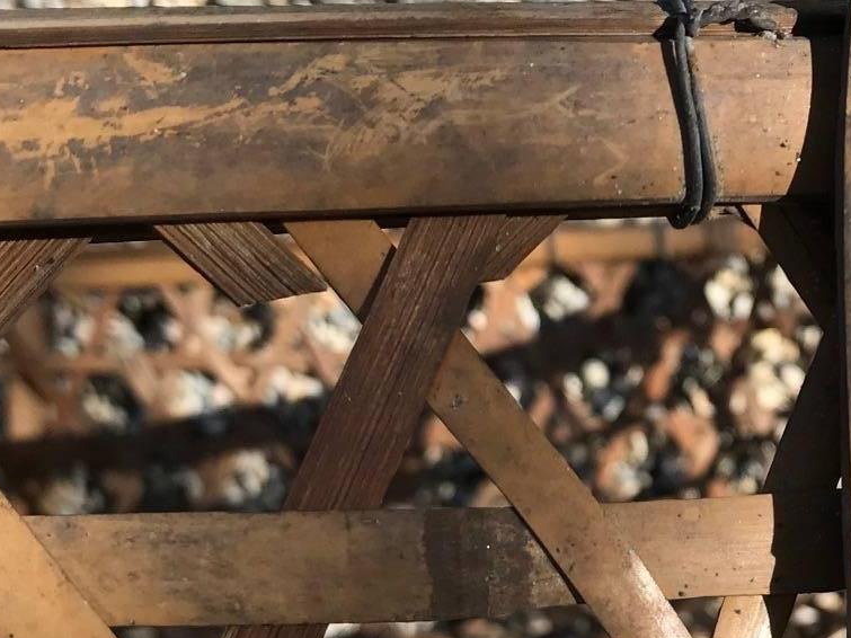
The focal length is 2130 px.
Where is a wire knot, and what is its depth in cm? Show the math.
Pixel: (693, 88)
Edges: (682, 224), (719, 1)
Apparent size = sqrt((719 - 682)^2 + (224 - 1)^2) = 226 px
Actual size: about 4.0 cm
Depth = focal length * actual size / apparent size = 2130 * 4.0 / 226 = 37.7 cm
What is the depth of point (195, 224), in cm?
37.4
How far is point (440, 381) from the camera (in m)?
0.385
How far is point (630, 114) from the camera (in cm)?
37.4
